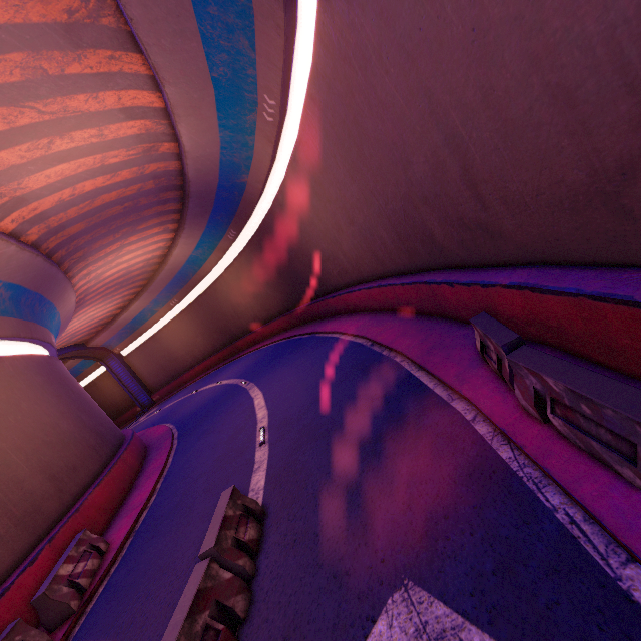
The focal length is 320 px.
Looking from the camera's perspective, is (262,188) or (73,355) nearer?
(262,188)

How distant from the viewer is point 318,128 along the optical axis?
33.2ft

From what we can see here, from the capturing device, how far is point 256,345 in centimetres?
3183

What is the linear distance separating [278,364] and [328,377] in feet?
24.5

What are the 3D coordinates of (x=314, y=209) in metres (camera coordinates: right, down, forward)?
(-0.26, -5.14, 14.88)

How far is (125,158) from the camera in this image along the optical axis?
46.5 ft

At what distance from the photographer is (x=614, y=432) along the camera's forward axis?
10.1 feet

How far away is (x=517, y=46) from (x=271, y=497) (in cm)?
826

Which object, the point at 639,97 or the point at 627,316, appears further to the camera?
the point at 627,316

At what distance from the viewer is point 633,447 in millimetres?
2908

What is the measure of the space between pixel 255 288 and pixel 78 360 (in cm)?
3023

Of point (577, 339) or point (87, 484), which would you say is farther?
point (87, 484)

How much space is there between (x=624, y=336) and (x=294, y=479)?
6.19m

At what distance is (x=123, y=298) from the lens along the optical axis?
112ft

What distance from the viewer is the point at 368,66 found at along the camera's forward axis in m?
6.24

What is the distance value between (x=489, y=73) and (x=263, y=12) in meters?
6.47

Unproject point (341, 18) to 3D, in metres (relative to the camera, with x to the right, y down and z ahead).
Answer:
(0.39, -5.69, 6.04)

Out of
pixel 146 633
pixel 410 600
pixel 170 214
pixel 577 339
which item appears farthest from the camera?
pixel 170 214

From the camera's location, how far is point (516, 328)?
615cm

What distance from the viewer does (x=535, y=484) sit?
3.80 meters

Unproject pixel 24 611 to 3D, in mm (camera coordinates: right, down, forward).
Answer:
(-7305, 7181, 7910)

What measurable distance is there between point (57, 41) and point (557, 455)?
13784 millimetres

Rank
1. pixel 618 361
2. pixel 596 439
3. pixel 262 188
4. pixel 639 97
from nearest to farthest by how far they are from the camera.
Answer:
pixel 639 97
pixel 596 439
pixel 618 361
pixel 262 188
